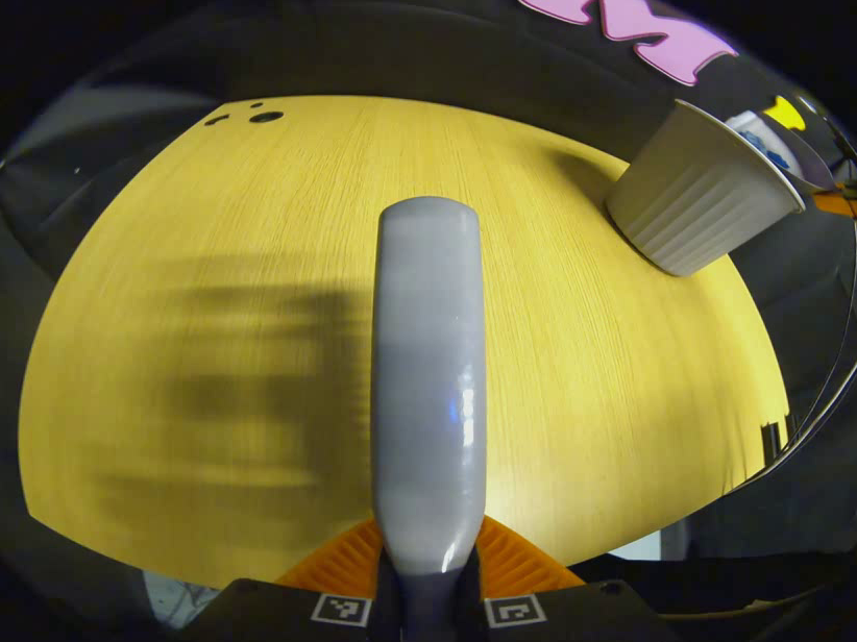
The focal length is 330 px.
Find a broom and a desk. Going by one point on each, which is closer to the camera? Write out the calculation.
Broom: pixel (429, 377), depth ≈ 10.2 cm
Desk: pixel (600, 398), depth ≈ 24.8 cm
Depths: 10.2 < 24.8
Closer to the camera: broom
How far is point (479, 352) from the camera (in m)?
0.107
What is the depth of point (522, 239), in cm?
28.7
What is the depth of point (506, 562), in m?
0.089
